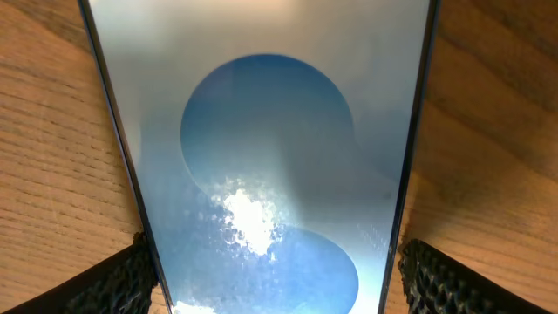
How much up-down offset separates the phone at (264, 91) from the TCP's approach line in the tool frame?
56 millimeters up

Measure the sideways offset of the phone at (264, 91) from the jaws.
3 millimeters to the left

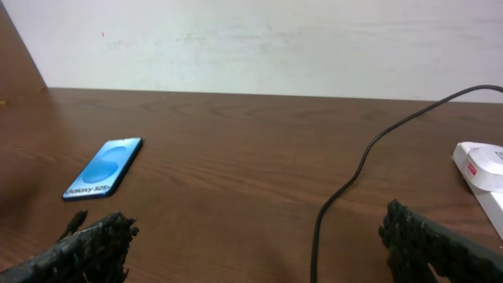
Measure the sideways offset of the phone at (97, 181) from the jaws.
233 millimeters to the left

